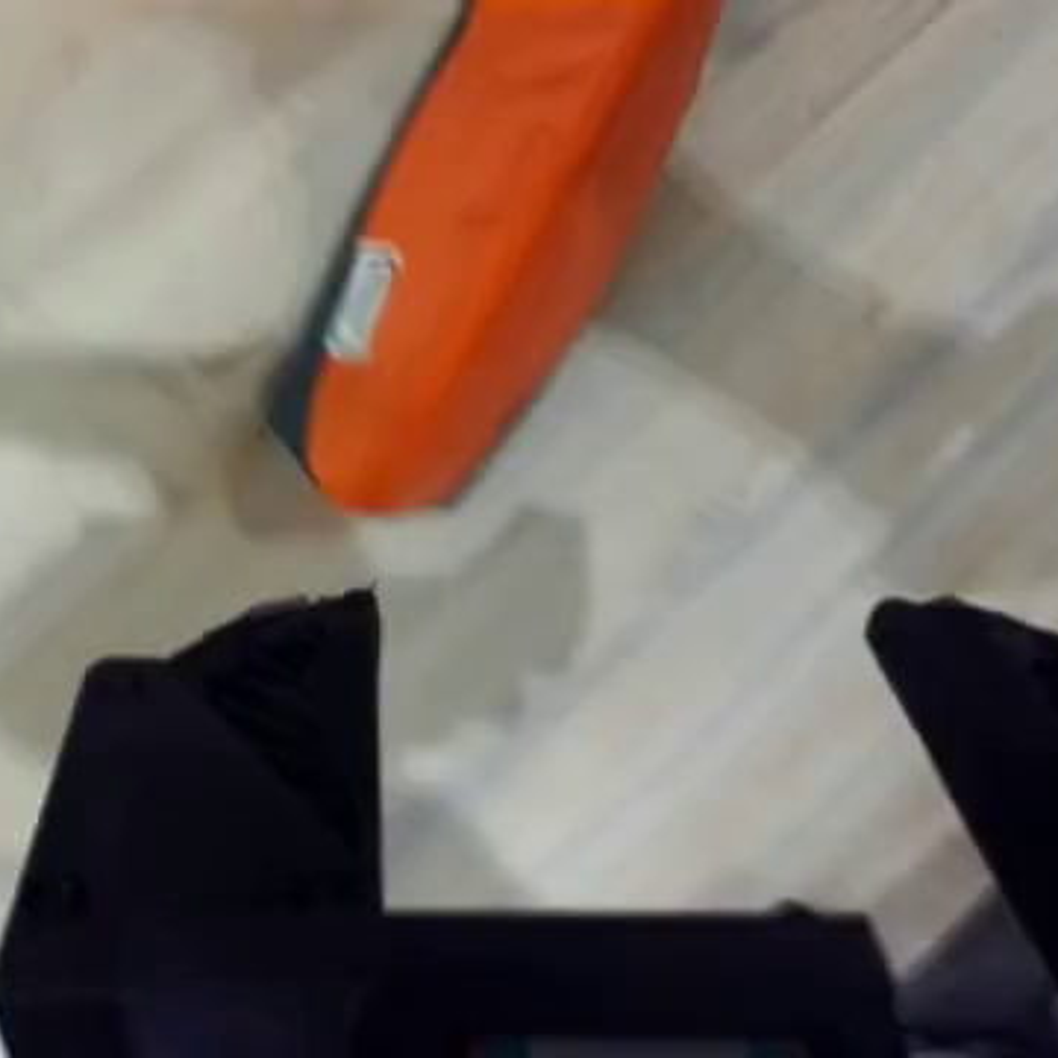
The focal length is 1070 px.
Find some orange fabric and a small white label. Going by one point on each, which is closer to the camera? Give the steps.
Orange fabric: at (518, 186), depth ≈ 30.6 cm
Small white label: at (380, 263), depth ≈ 34.3 cm
Compare the depths: 30.6 < 34.3
Closer to the camera: orange fabric
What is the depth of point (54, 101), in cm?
36.4
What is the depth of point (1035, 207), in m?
0.457
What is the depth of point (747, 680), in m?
0.438
